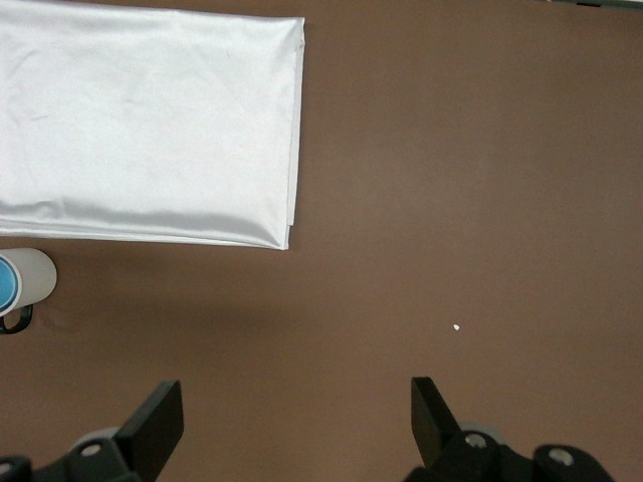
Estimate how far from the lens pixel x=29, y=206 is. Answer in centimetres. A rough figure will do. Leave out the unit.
59
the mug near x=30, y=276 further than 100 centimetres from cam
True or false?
False.
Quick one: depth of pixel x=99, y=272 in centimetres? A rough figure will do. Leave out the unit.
61
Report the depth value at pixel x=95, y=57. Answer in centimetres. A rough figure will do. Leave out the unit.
59
